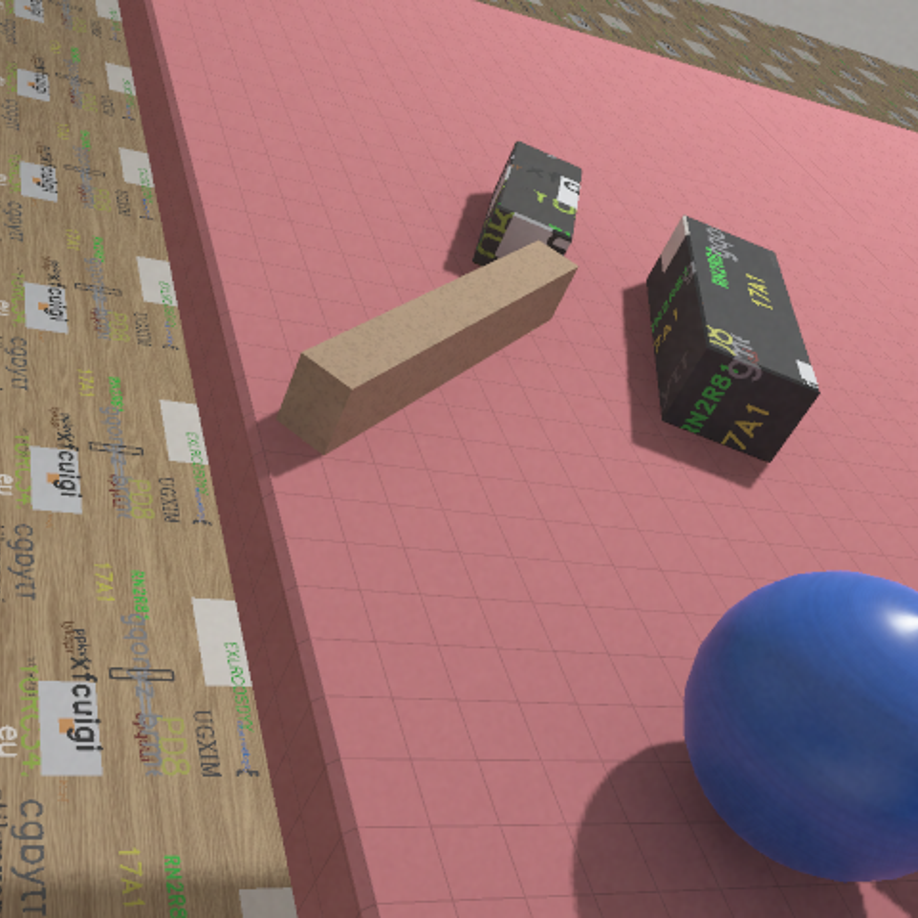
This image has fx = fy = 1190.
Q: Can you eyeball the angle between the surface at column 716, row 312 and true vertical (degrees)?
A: ~90 degrees
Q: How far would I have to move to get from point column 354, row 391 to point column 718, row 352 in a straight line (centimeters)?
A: ~12.0 centimeters
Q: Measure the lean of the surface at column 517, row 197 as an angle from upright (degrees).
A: ~90 degrees
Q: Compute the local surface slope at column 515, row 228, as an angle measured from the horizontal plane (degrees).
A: ~89 degrees
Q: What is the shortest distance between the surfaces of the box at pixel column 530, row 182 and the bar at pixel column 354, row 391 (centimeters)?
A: ~0.9 centimeters
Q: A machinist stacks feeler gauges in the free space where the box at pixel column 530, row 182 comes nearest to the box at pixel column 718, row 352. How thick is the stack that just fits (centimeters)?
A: ~3.6 centimeters
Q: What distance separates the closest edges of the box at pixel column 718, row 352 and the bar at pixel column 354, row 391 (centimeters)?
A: ~3.6 centimeters
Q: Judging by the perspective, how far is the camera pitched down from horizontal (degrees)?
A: ~34 degrees
